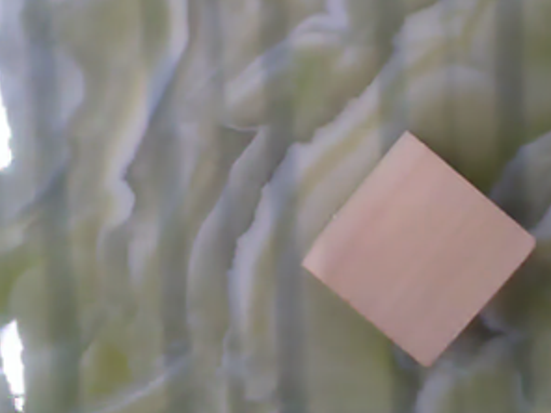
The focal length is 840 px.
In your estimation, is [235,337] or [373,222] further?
[235,337]

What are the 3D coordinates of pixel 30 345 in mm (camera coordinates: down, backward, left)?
(49, -309, 86)

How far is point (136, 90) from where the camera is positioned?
0.294 m

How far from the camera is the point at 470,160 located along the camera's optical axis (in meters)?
0.283

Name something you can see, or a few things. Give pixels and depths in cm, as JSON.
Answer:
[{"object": "small light-tan wooden cube", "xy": [417, 250], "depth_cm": 24.3}]

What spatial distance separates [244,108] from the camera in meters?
0.290

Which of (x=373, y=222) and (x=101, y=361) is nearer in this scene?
(x=373, y=222)

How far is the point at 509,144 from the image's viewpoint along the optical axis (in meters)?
0.281

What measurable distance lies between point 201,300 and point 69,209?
5.6cm

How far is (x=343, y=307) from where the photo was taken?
29.4cm

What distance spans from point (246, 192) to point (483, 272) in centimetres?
9.1

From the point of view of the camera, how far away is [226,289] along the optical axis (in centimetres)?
29.8

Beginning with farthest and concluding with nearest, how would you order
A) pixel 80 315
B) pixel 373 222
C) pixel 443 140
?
pixel 80 315 → pixel 443 140 → pixel 373 222

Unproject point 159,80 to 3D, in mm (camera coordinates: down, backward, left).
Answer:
(-43, -293, 39)

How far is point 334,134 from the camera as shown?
11.32 inches

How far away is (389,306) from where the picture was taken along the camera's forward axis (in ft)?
0.805

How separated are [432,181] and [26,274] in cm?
15.1

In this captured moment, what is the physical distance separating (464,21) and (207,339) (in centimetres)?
14.2
